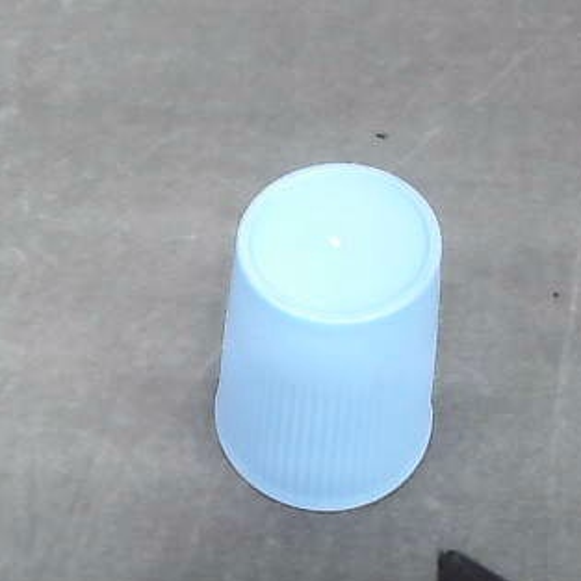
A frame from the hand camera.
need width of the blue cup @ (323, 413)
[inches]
2.5
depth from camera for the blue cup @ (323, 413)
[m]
0.258
